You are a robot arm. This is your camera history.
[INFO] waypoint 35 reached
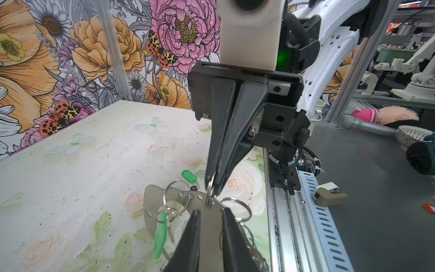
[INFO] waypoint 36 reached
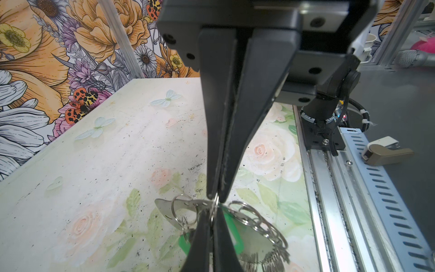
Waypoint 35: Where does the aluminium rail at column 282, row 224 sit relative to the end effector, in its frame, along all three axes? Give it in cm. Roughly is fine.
I'd say 14 cm to the right, 21 cm down and 13 cm forward.
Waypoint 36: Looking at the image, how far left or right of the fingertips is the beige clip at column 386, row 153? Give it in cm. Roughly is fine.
For the beige clip at column 386, row 153: 30 cm to the right.
